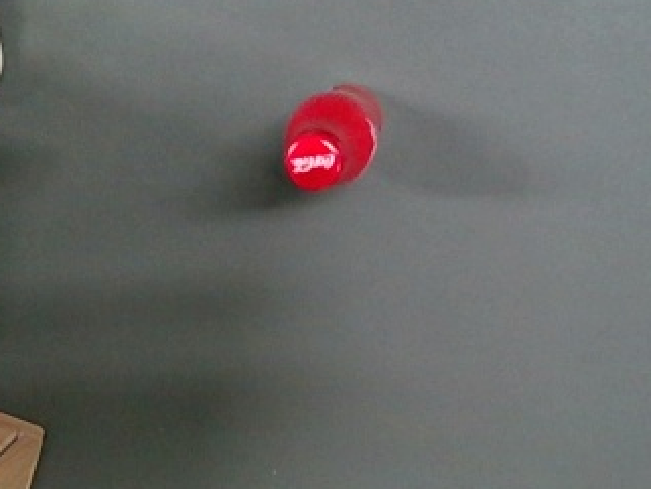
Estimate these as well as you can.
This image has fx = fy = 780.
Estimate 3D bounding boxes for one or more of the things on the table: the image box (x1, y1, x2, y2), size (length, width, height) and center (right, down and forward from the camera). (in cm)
red bottle: [284, 85, 383, 191]; [4.3, 4.1, 19.3]; [1.0, -7.3, 46.3] cm

